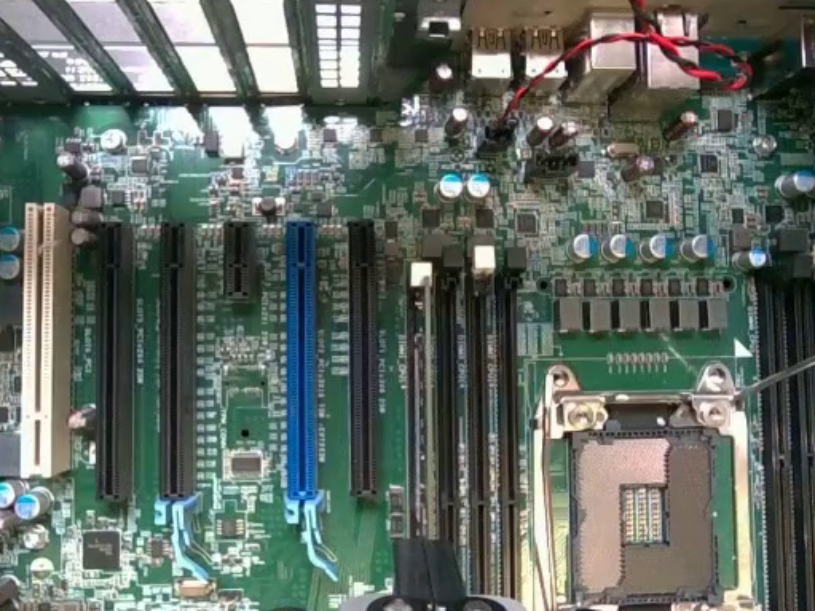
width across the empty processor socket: 4.9 cm
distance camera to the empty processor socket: 21.6 cm
